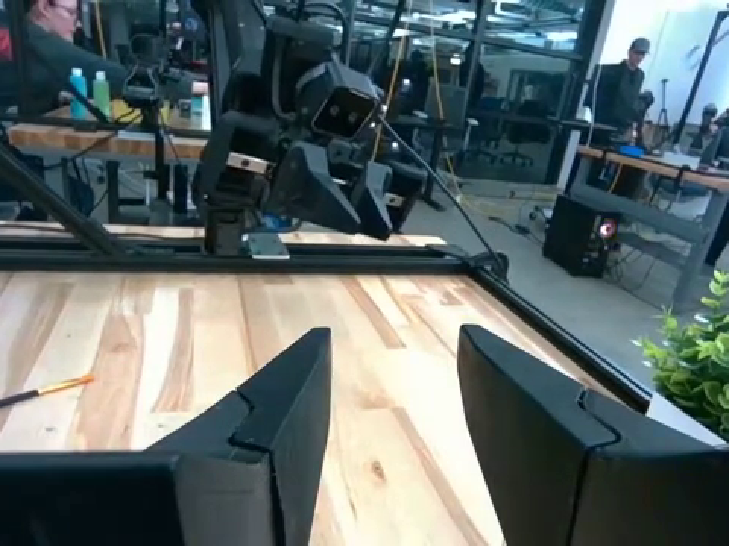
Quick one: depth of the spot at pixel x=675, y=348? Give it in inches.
14.4
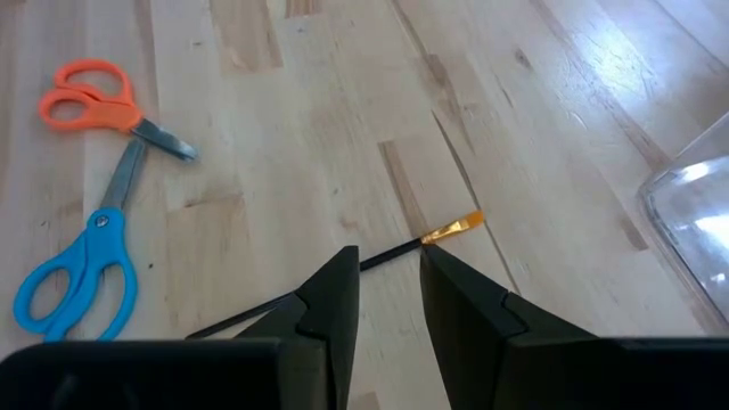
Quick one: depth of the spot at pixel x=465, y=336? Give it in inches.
2.9
